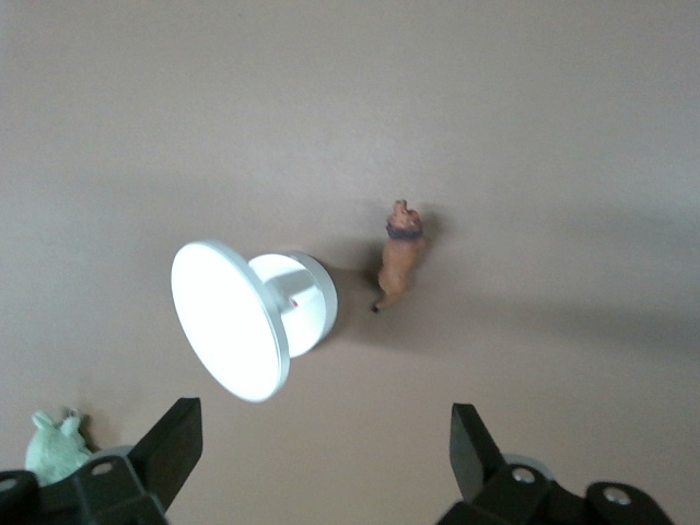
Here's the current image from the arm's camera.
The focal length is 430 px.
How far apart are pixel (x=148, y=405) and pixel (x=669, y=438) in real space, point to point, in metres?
0.627 metres
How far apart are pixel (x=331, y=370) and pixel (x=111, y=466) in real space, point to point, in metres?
0.402 metres
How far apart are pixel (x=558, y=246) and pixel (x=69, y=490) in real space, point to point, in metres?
0.412 metres
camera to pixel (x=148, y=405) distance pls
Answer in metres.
Somewhere near 0.596 metres.
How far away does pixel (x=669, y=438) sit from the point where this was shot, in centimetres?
40.7 centimetres.
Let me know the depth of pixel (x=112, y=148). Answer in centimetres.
Roughly 53.7 centimetres.
